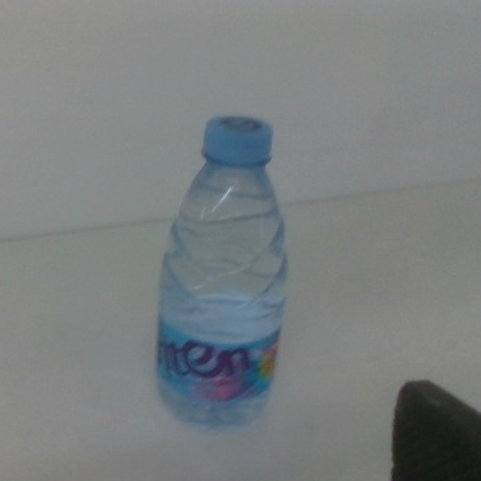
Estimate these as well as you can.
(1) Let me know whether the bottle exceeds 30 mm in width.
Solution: Yes
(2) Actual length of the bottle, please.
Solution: The estimate for the length of the bottle is 159 mm.
